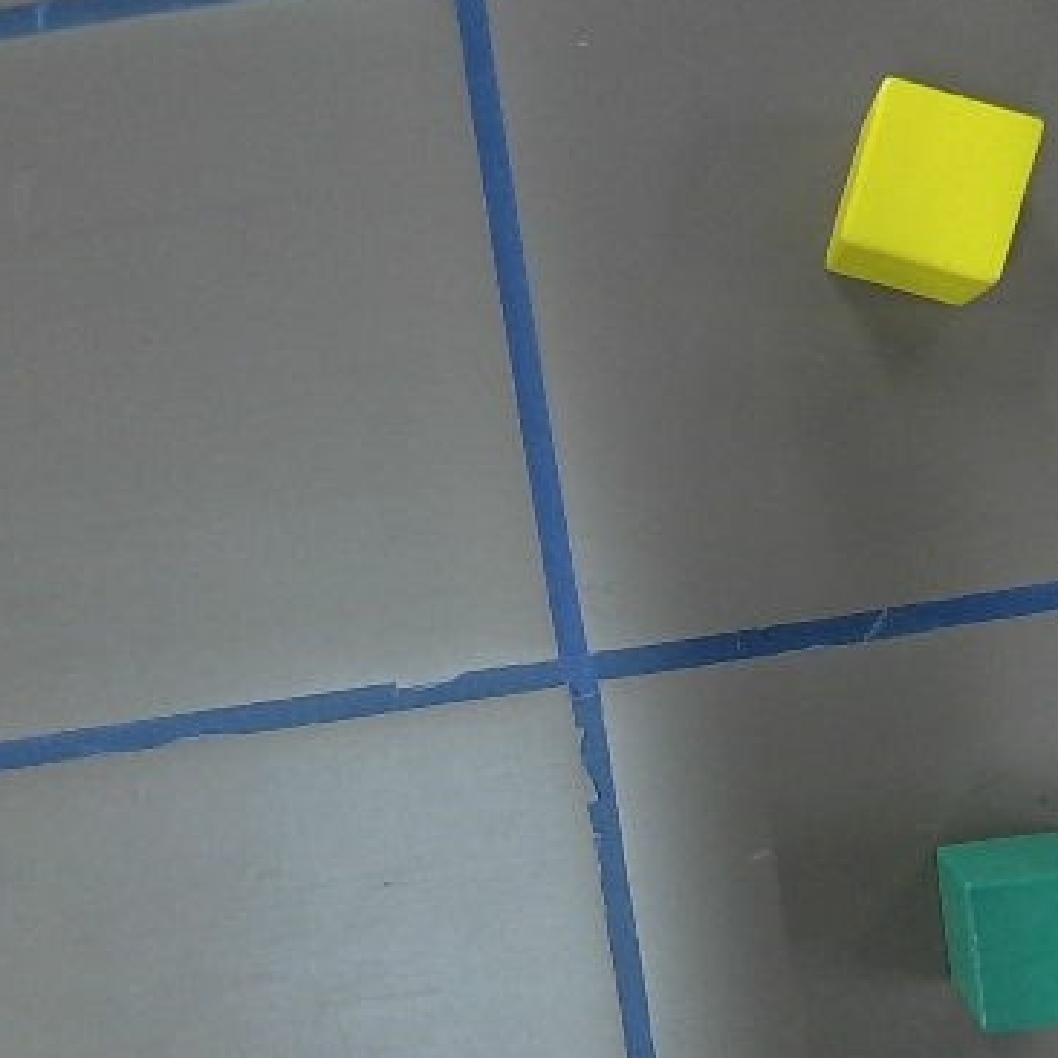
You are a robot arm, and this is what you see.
> Counting pixel columns from the left edge, does the green block @ column 1039, row 938 come before the middle column?
no
> Suppose a robot must pull the green block @ column 1039, row 938, not push it, so it lines up with the image centre. Which side of the green block @ column 1039, row 938 should the gripper hold, left or right?
left
